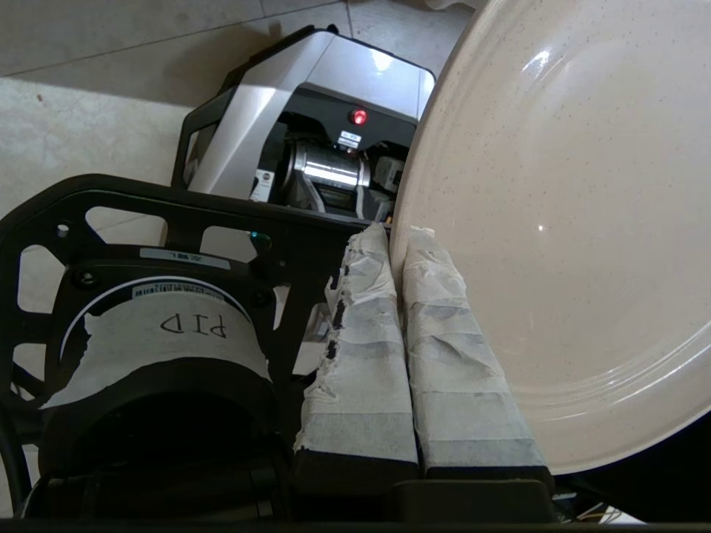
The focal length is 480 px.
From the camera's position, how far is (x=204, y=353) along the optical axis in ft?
0.542

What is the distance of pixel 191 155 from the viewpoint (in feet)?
2.868

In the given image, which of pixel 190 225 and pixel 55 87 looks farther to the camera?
pixel 55 87

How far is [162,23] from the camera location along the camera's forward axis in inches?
37.03

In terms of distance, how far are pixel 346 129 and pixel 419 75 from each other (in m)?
0.167

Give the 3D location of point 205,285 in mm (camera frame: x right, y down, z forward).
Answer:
(-66, 8, 211)

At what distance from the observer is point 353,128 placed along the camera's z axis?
0.904m

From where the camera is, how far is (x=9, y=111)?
919 millimetres

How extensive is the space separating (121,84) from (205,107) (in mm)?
265

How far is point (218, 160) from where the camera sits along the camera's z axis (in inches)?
33.51

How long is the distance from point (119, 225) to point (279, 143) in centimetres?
45.4

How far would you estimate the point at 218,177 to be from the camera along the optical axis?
85.7 cm

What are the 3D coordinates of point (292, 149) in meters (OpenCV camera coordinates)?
(-0.122, -0.227, 0.929)

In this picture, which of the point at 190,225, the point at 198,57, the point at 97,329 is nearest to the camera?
the point at 97,329

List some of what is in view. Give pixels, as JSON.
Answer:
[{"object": "cream plate", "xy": [613, 221]}]

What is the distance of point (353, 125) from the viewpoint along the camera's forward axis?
35.37 inches

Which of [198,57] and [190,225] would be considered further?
[198,57]

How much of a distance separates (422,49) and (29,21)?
0.815 meters
